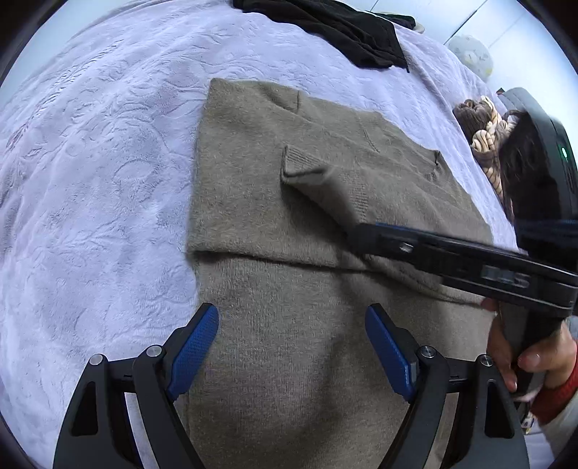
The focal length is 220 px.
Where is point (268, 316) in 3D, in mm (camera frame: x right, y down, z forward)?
(-13, 44, 130)

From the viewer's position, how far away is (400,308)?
6.60 inches

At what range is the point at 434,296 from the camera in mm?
183

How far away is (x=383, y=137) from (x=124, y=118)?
0.282 metres

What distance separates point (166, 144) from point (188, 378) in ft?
0.537

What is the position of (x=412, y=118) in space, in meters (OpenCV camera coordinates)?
(0.220, -0.229, 0.307)

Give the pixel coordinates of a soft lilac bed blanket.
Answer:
(101, 173)

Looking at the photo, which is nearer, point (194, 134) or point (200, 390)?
point (200, 390)

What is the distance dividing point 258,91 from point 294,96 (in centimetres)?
4.0

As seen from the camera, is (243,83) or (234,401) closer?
(234,401)

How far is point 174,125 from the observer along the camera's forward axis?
0.150 metres

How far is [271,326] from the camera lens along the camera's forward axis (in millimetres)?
128

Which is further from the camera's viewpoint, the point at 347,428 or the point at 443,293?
the point at 443,293

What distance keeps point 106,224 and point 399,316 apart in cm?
23.8

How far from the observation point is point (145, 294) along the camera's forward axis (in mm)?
114

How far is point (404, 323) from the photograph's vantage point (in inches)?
6.50

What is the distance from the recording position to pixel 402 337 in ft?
0.265

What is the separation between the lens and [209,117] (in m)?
0.151
